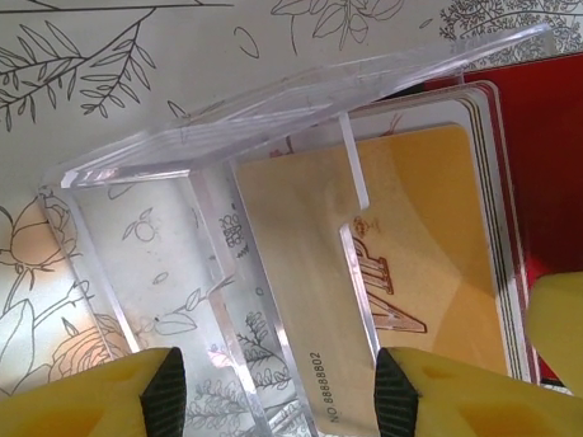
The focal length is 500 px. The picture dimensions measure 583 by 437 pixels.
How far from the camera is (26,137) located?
0.109 metres

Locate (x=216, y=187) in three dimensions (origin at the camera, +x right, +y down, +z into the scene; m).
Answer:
(-0.021, -0.009, 0.141)

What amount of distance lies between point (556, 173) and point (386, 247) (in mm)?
40

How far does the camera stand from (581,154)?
0.342ft

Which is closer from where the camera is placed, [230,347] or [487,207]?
[487,207]

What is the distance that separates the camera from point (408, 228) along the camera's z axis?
4.48 inches

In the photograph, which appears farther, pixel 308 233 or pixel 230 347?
pixel 230 347

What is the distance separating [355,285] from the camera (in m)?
0.121

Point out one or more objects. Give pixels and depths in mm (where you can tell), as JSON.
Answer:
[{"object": "red card", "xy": [559, 137], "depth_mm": 104}, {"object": "clear tray", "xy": [154, 228]}, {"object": "orange-yellow card", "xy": [419, 228], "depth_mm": 113}]

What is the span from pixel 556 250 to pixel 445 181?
32mm

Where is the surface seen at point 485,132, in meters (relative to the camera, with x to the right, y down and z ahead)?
(0.040, -0.018, 0.103)

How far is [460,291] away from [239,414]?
0.270 ft

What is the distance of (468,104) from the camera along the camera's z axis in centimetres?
10.0

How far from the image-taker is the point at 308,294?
0.420ft

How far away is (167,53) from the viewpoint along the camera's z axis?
0.419ft

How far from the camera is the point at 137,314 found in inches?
5.20

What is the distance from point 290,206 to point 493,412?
2.53 inches
